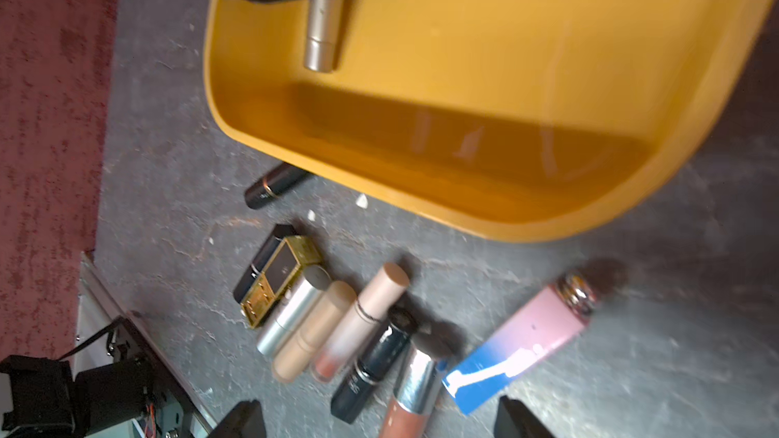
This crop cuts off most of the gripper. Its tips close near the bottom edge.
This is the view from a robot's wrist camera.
Input: The lipstick @ (x=322, y=28) is to the right of the end effector, true?
Output: No
Input: vertical offset, wrist-cam image, gripper line to the lipstick @ (x=322, y=28)
Reply in plain English.
Output: 92 mm up in the tool frame.
Input: Along the gripper's pointing direction, would the lipstick @ (x=322, y=28) lie beyond a 300 mm advance?
Output: No
